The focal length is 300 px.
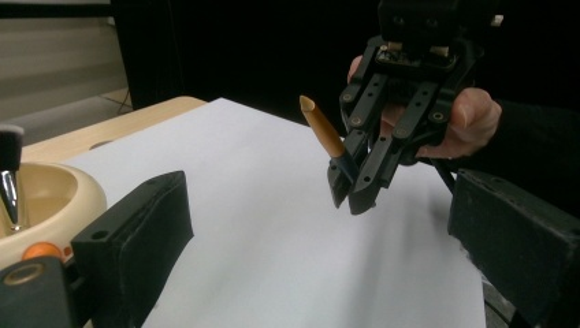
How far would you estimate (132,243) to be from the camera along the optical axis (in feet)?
0.21

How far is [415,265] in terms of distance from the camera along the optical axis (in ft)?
1.00

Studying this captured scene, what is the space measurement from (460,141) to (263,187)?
0.23m

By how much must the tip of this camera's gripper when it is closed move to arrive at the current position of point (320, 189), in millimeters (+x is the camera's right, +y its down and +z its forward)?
(31, 26, 283)

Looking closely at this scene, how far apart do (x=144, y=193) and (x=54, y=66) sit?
1.67m

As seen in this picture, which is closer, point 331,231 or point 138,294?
point 138,294

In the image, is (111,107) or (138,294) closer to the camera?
(138,294)

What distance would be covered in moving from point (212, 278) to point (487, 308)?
0.26 meters

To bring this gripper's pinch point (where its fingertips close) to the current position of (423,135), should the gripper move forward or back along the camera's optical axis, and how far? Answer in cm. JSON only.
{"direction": "forward", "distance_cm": 4.8}

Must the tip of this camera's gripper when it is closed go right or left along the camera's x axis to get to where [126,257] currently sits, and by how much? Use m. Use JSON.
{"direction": "left", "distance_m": 0.044}

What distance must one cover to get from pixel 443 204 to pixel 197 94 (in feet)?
4.43

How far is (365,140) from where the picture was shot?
16.4 centimetres

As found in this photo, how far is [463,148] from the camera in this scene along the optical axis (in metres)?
0.24

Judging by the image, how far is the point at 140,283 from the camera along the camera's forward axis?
6.6 cm

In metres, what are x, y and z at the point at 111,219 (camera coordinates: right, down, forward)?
(-0.041, 0.013, 0.067)

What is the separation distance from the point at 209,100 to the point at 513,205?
152.1 cm

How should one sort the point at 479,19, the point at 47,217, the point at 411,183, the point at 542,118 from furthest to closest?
the point at 411,183 > the point at 542,118 > the point at 47,217 > the point at 479,19

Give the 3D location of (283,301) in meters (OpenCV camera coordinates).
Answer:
(-0.006, 0.117, 0.251)

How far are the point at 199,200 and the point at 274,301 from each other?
15.2 centimetres

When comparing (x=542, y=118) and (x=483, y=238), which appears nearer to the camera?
(x=483, y=238)

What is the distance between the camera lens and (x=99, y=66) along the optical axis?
151.0 cm

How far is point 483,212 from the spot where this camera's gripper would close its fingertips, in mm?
55

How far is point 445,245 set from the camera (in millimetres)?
337

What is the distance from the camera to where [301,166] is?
0.44m

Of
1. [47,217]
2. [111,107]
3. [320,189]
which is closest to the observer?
[47,217]

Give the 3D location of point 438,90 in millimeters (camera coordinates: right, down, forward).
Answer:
(88, -44, 176)

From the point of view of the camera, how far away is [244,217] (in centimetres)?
32.9
